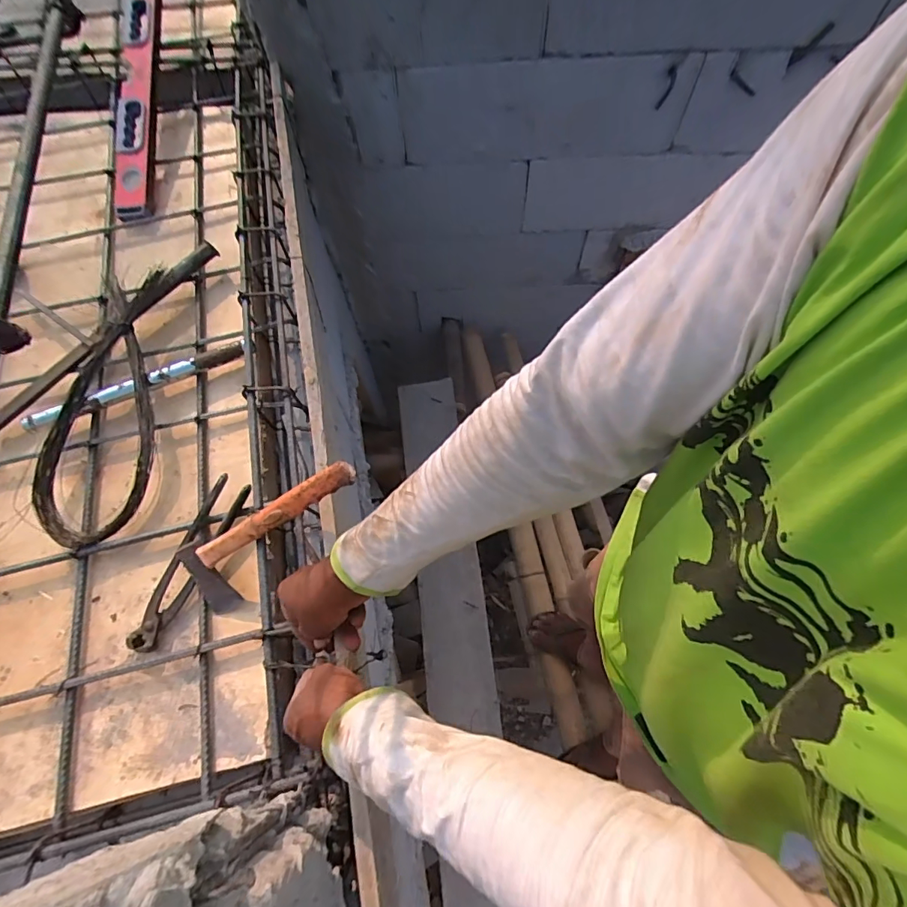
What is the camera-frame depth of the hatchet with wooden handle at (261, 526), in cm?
53.8
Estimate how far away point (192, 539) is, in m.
0.571
